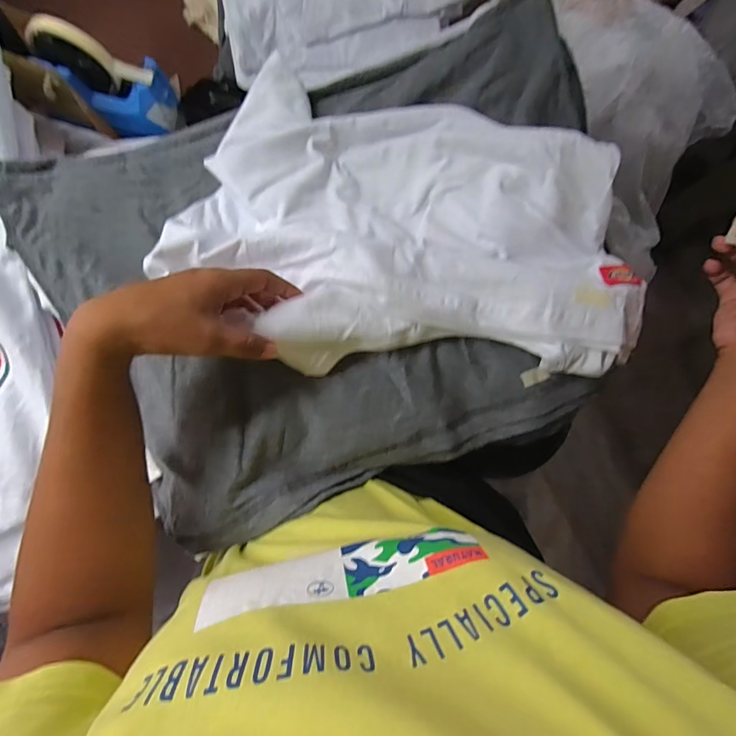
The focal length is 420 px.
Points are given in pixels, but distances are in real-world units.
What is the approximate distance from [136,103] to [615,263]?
532 mm

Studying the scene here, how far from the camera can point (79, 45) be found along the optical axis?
1.443 feet

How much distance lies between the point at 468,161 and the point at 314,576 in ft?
1.163

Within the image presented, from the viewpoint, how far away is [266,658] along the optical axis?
7.13 inches

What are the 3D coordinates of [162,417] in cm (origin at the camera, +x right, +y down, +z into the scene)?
(-17.5, 4.2, 36.1)

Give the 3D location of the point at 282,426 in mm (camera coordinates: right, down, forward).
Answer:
(-73, 50, 361)

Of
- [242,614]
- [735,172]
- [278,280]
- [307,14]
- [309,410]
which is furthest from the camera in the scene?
[735,172]

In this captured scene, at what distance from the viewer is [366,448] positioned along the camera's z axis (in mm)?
383

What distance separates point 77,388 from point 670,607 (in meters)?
0.389

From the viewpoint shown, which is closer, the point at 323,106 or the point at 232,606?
the point at 232,606

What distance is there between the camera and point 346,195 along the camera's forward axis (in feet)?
1.292

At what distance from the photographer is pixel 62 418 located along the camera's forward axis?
0.839 ft

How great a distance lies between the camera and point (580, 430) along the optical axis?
1.320 metres

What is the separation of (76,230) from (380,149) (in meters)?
0.278

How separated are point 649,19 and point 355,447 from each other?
79.0cm

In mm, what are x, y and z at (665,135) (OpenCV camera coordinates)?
(460, -359, 654)

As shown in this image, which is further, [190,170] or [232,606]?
[190,170]

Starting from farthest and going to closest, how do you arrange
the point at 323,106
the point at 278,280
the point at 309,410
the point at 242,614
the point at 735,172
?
the point at 735,172 → the point at 323,106 → the point at 309,410 → the point at 278,280 → the point at 242,614

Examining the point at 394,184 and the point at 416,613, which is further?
the point at 394,184

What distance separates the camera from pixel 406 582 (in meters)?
0.221

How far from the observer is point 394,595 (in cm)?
21.6

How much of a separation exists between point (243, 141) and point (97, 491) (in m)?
0.304

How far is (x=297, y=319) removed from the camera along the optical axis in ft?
1.073
